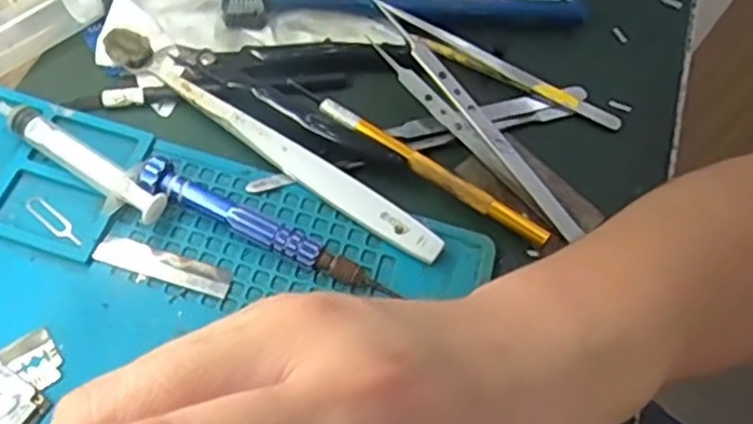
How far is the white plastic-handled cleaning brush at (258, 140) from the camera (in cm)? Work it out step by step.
Edge pixels: (107, 35), (440, 255)
True size across the line of sight ≈ 18.0 cm
Apparent size = √((440 − 107)² + (255 − 35)²) = 399 px
Focal length ≈ 700 px
Distance = focal length × true size / apparent size = 700 × 18.0 / 399 = 31.6 cm
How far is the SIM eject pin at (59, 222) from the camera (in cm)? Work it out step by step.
Edge pixels: (30, 199), (79, 246)
True size across the line of sight ≈ 2.9 cm
Apparent size = √((79 − 30)² + (246 − 199)²) = 68 px
Distance = focal length × true size / apparent size = 700 × 2.9 / 68 = 29.9 cm
